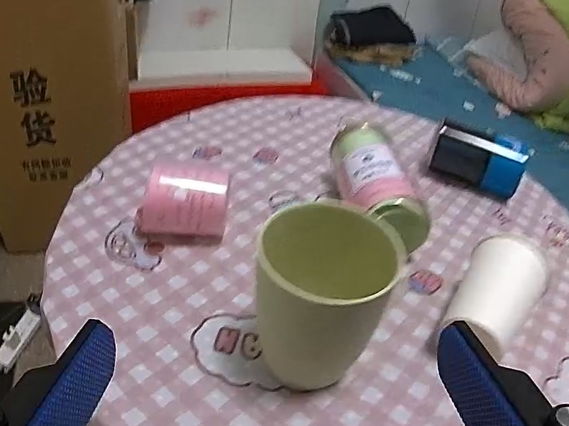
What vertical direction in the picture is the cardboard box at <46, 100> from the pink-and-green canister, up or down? up
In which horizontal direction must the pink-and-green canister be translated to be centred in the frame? left
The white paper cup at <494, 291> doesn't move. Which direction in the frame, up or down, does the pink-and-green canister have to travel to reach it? down
